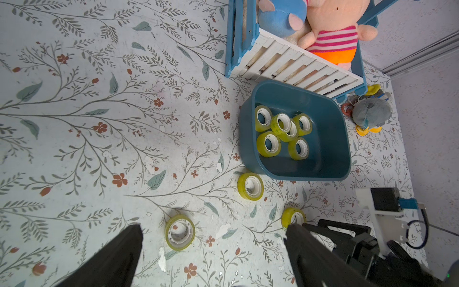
How far ahead, along the approach direction, is the teal storage box at <325, 165> from the gripper fingers? Tell me briefly. Roughly 10.0 in ahead of the tips.
Horizontally speaking, is the teal storage box at <325, 165> right of the tool tip? yep
In the approach direction, what's the distance between the fingertips and the yellow roll at <251, 187>? Tell me briefly. The yellow roll at <251, 187>: 6.8 in.
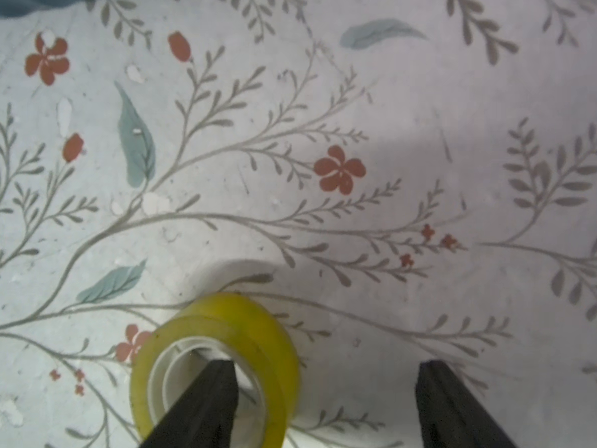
How far ahead, along the approach direction, is the yellow tape roll at <223, 326> from the gripper fingers? Tell me briefly. Roughly 0.2 in ahead of the tips.
Horizontally speaking, is the yellow tape roll at <223, 326> right of the tool tip? nope
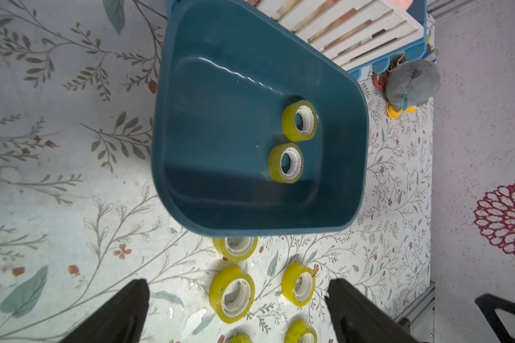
How far ahead, along the approach direction, is the dark teal storage box at <240, 68> from the gripper fingers? Tell me briefly. Roughly 7.1 in ahead of the tips.
Horizontally speaking, is the roll at <230, 303> right of the tool tip? nope
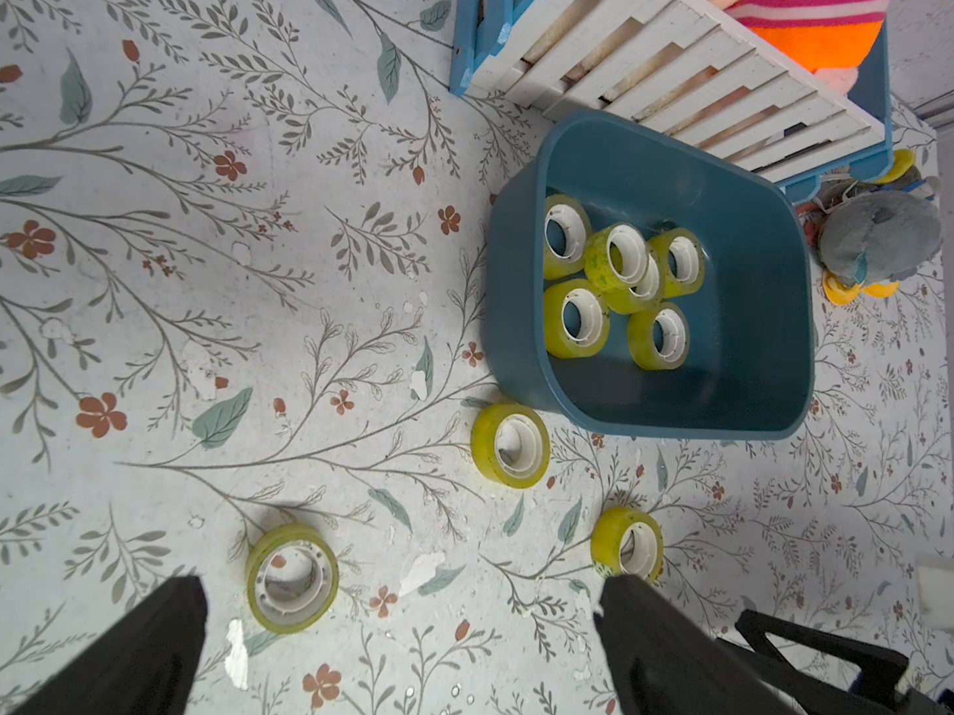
How far ahead, along the approach direction, is the dark teal storage box at <639, 179> from the gripper fingers? Tell me briefly. Roughly 10.1 in ahead of the tips.
Horizontally speaking, is the tape at <294, 573> right of the tool tip? nope
